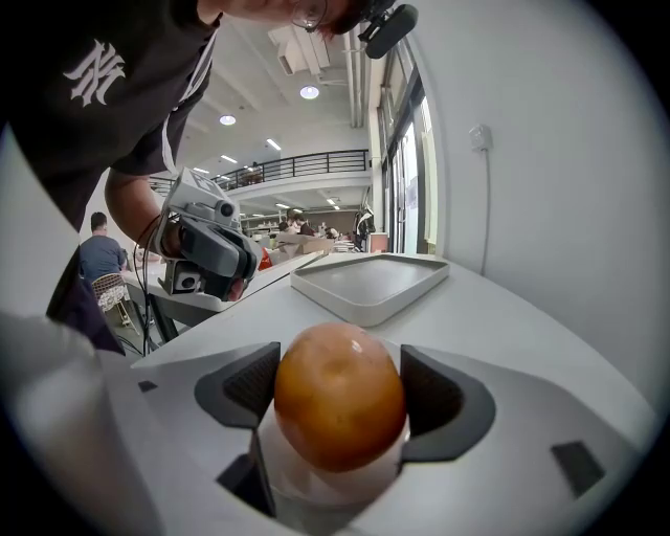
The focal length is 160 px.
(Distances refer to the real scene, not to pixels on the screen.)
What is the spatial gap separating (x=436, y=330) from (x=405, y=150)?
2.801 metres

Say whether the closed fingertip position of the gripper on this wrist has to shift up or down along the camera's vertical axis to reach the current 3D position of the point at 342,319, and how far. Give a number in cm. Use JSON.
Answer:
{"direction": "down", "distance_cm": 3.1}

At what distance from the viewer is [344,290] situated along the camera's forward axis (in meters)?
0.340

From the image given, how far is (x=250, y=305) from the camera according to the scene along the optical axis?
30.2 centimetres

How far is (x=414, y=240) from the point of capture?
2.007m

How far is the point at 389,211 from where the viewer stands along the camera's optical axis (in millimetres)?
3131

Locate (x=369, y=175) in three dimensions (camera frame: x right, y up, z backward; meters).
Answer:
(0.954, 2.726, -4.215)

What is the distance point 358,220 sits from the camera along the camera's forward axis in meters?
4.084

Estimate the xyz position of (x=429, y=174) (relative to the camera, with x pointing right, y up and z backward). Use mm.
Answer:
(1077, 1081, -1512)

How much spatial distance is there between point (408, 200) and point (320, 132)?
405.8cm

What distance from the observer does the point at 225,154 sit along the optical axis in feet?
14.152

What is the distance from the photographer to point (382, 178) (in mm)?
3587

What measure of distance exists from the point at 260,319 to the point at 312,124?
5.938 m

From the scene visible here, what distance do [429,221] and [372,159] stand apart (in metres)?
2.902

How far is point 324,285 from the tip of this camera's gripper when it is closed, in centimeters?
26.9

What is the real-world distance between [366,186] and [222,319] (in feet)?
16.795

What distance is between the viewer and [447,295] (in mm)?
310

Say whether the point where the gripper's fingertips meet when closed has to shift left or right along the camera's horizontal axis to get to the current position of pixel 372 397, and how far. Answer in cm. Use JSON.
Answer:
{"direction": "right", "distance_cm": 2.6}

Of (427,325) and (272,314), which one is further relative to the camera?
(272,314)

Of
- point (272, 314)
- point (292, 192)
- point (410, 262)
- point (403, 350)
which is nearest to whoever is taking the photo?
point (403, 350)

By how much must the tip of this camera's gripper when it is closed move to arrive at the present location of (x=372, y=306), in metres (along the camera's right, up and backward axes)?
(0.056, -0.001, -0.106)

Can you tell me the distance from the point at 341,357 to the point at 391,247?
340.4 cm

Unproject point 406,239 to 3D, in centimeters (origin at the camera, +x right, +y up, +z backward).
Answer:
(108.4, 43.8, -230.0)

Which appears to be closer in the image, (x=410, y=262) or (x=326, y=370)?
(x=326, y=370)

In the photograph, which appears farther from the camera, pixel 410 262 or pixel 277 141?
pixel 277 141

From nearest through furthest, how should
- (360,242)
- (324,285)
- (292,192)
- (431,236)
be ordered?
(324,285) < (431,236) < (360,242) < (292,192)

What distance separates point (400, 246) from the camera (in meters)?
2.600
